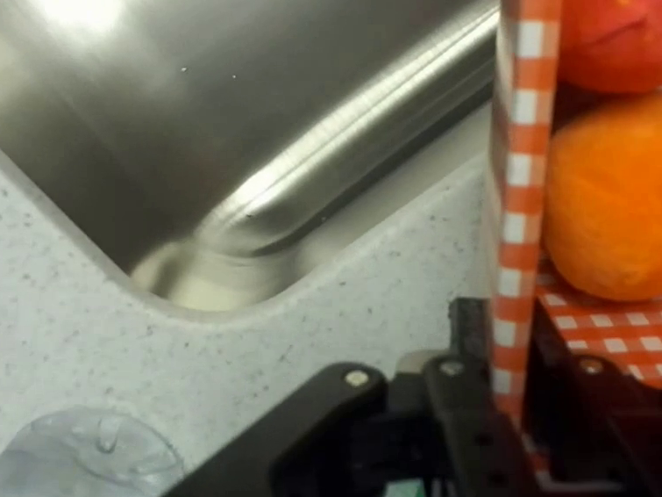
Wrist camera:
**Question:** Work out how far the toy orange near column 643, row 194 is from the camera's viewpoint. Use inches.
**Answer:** The camera is separated from the toy orange near column 643, row 194 by 6.9 in.

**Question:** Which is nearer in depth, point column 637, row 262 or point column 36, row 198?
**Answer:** Weighing point column 637, row 262 against point column 36, row 198 for camera distance, the nearer is point column 637, row 262.

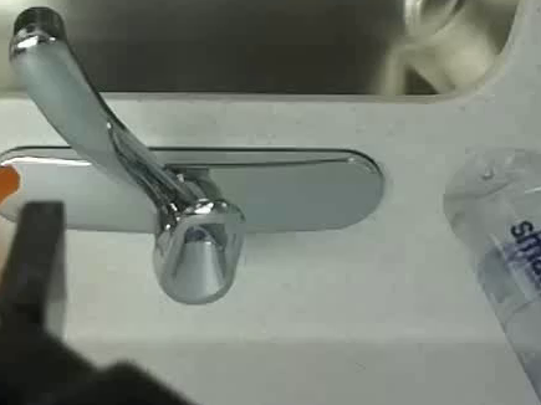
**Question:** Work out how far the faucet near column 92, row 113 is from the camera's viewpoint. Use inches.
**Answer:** The camera is separated from the faucet near column 92, row 113 by 15.6 in.

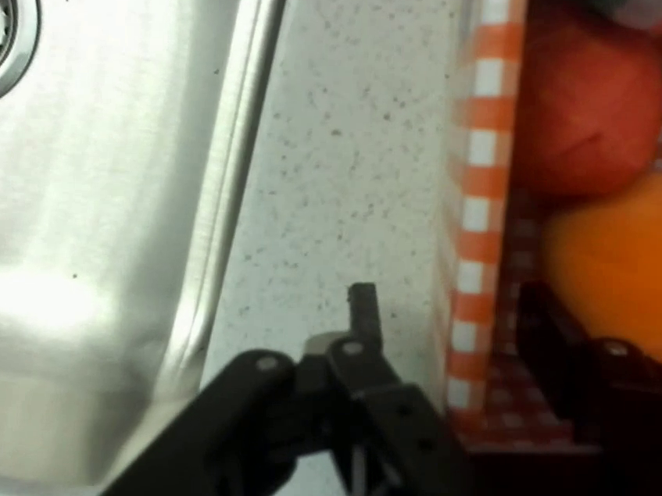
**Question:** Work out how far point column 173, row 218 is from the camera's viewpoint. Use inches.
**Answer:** The camera is separated from point column 173, row 218 by 13.1 in.

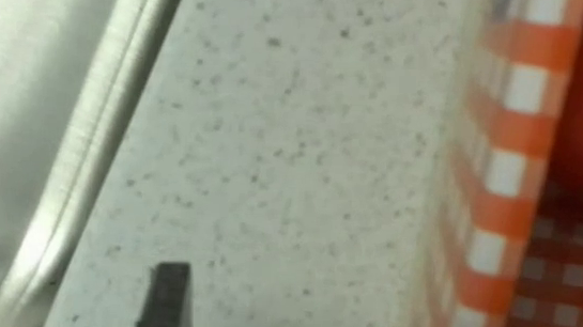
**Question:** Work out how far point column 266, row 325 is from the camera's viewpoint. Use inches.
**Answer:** The camera is separated from point column 266, row 325 by 8.2 in.

